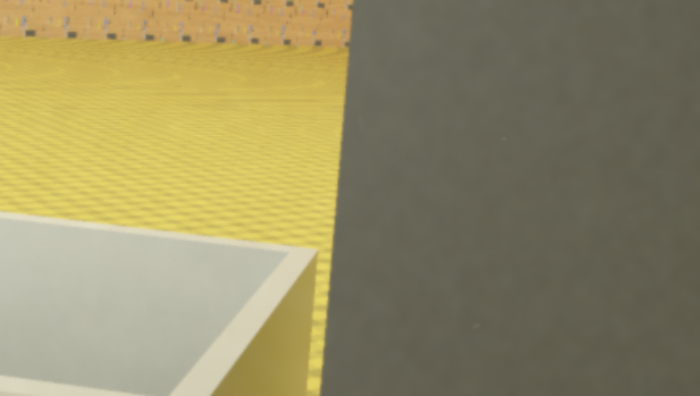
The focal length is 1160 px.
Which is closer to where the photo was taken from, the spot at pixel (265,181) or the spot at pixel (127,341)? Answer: spot at pixel (127,341)
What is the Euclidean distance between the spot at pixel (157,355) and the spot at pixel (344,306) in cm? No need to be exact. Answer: 37
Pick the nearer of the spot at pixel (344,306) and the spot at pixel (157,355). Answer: spot at pixel (344,306)
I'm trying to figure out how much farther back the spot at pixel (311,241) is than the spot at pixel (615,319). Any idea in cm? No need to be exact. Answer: 112
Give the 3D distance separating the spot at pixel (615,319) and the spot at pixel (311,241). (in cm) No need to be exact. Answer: 112
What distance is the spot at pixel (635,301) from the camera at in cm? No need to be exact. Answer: 28
